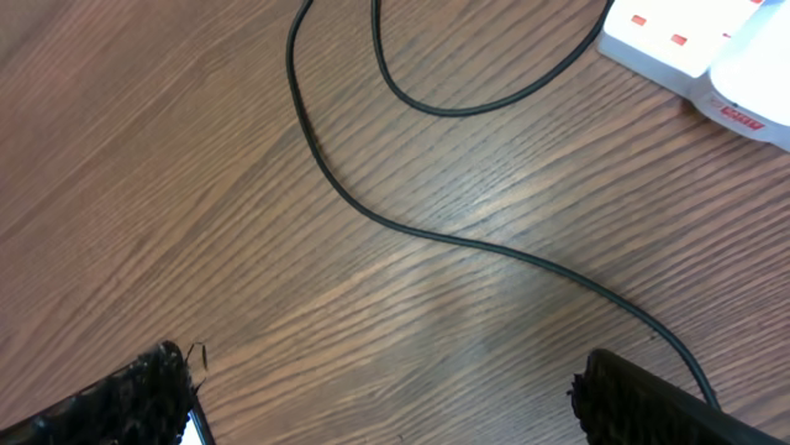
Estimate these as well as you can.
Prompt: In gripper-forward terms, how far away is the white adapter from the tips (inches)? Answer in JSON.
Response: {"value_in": 5.9}

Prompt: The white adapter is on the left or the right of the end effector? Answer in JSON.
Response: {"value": "right"}

